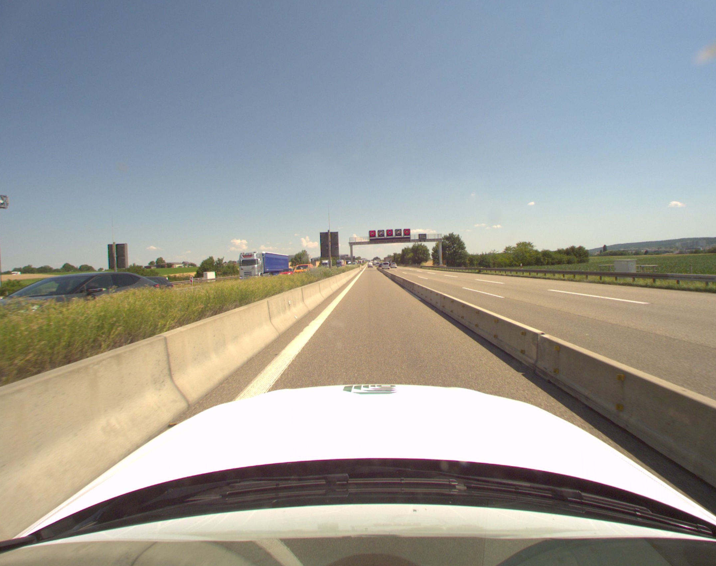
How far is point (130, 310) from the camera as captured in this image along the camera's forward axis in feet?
13.6

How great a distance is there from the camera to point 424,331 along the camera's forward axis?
7237 mm

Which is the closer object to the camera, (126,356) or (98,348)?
(126,356)

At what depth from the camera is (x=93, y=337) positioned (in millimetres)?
3581

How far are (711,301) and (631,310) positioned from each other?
172 inches

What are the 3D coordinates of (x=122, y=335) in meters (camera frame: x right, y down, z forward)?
(-2.33, 0.51, 3.29)

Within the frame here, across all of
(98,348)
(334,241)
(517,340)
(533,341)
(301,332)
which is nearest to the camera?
(98,348)

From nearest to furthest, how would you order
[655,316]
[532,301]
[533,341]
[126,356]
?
[126,356], [533,341], [655,316], [532,301]

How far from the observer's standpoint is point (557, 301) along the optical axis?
1207 cm

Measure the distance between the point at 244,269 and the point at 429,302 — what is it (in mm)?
34954

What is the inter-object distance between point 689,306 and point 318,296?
41.2ft

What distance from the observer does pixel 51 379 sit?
7.61 feet

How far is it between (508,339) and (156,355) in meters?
4.97

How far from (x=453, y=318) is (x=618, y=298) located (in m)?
8.67

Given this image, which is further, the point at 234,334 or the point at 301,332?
the point at 301,332

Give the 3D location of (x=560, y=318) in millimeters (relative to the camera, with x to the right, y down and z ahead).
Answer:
(5405, 921, 8537)

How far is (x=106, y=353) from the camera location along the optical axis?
3274 millimetres

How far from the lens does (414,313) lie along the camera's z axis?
32.5 feet

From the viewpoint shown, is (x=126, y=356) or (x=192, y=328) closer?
(x=126, y=356)

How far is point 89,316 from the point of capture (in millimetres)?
3921

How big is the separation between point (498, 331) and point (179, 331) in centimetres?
502

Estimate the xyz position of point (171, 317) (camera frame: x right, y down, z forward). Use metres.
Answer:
(-2.60, 0.47, 4.61)

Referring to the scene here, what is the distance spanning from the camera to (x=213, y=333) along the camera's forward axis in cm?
460
